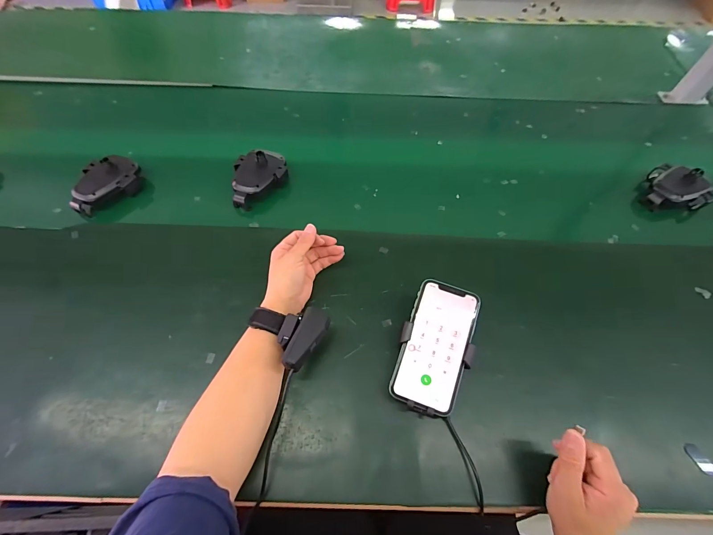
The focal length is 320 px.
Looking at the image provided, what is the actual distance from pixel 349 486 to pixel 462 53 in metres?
0.894

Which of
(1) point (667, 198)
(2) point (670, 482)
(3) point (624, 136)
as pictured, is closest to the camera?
(2) point (670, 482)

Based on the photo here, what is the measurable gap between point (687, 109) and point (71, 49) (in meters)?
1.551

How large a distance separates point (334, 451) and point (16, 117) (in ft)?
4.028

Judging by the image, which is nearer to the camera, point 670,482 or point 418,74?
point 670,482

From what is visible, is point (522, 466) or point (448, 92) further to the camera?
point (448, 92)

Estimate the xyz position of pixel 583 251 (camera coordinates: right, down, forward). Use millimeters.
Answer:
(319, -22, 447)

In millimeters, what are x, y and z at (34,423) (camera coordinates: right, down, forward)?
(-365, 176, 360)

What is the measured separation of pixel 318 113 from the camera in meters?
0.654

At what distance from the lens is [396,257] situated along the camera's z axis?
482 millimetres

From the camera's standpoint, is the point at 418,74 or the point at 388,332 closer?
the point at 388,332

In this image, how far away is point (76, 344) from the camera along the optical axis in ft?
1.327

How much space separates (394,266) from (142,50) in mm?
1067

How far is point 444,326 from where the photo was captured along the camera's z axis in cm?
38.7

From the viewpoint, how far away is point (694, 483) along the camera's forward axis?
338mm

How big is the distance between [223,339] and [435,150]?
1.639 ft

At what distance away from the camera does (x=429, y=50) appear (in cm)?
75.4

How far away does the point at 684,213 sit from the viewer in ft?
1.808

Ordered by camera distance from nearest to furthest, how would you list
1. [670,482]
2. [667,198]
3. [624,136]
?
1. [670,482]
2. [667,198]
3. [624,136]

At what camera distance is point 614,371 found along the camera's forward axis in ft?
1.316

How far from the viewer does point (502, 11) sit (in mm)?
2019

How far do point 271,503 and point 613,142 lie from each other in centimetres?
81.8

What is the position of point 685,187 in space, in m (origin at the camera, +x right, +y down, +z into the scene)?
(0.543, -0.132, 0.524)
